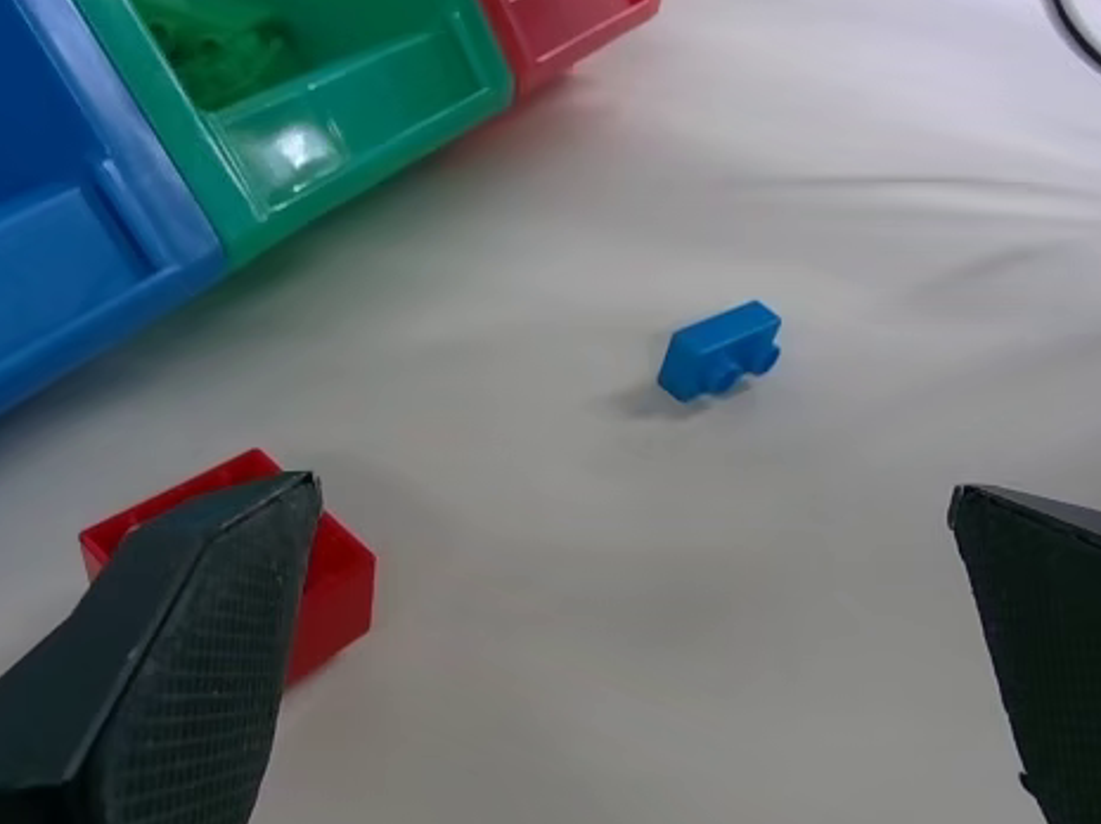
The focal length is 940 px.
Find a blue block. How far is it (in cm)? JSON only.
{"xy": [720, 349], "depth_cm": 22.0}
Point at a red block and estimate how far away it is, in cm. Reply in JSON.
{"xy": [335, 590], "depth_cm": 14.0}
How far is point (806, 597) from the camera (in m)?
0.182
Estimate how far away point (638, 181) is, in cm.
29.8
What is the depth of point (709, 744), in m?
0.154
